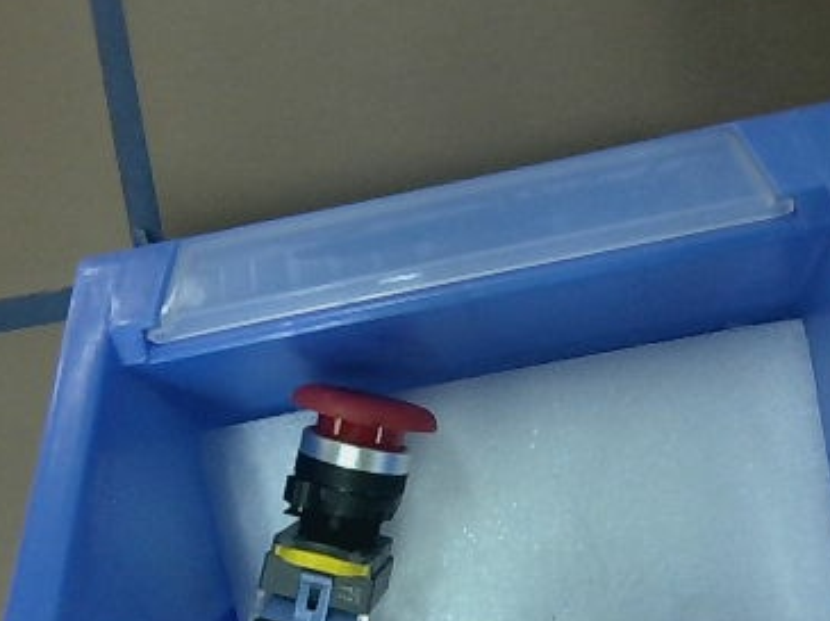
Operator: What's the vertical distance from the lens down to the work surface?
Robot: approximately 0.313 m
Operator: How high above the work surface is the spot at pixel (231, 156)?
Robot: approximately 0.000 m
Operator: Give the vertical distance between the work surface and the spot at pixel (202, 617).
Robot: approximately 0.049 m
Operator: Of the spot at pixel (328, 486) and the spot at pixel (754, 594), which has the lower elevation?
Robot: the spot at pixel (754, 594)
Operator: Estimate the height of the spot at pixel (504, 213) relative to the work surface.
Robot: approximately 0.053 m
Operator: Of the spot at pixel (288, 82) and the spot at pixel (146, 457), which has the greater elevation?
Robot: the spot at pixel (146, 457)
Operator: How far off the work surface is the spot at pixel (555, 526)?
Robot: approximately 0.027 m
